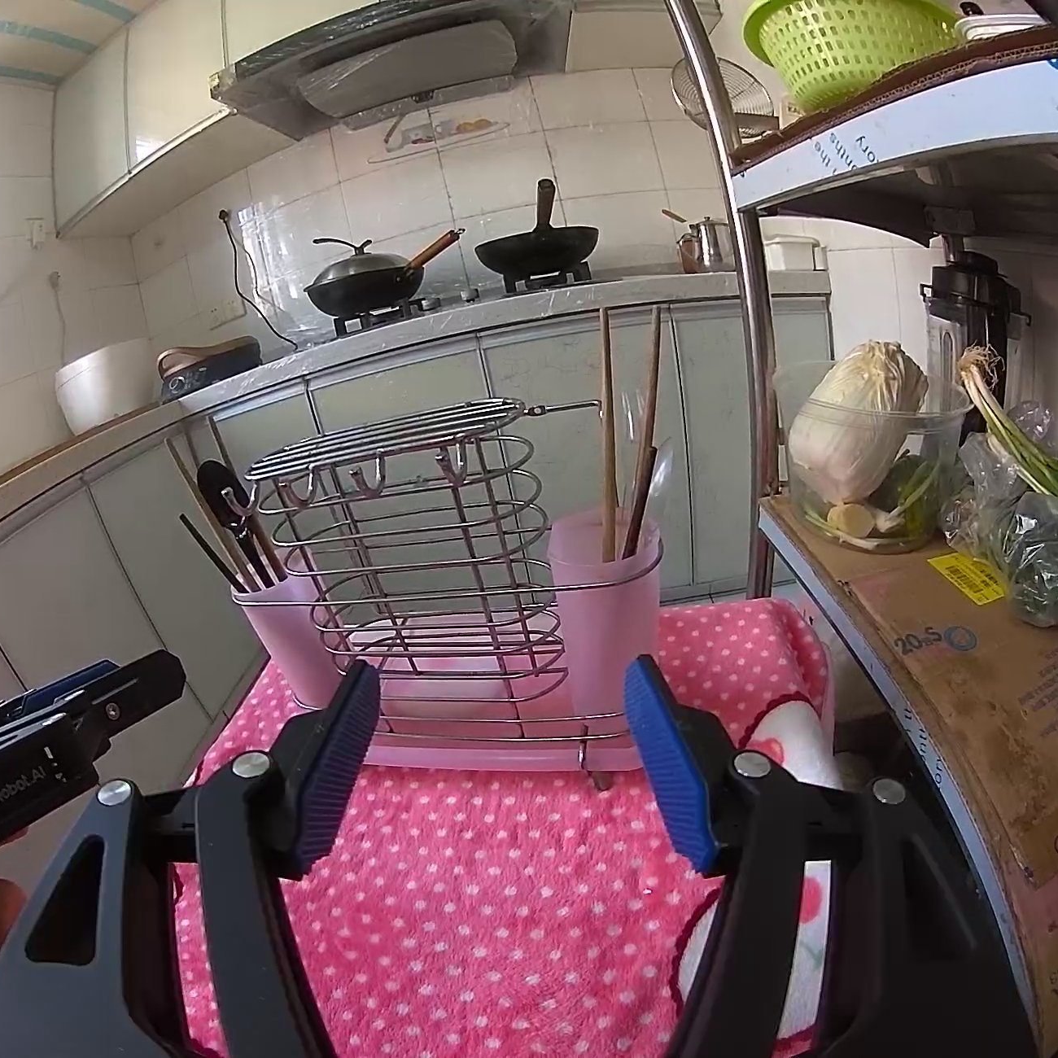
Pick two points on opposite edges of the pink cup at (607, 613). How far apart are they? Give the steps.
Actual size: about 5.3 cm
Opposite edges: (558, 613), (658, 613)
Size in pixels = 658 - 558 = 100 px
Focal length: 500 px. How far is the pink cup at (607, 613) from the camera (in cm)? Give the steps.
Distance = focal length * actual size / size in pixels = 500 * 5.3 / 100 = 26.5 cm
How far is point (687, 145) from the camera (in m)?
1.127
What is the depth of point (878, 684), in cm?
31.6
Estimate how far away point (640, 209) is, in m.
1.252
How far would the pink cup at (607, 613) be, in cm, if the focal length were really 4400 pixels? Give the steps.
Distance = focal length * actual size / size in pixels = 4400 * 5.3 / 100 = 233.2 cm
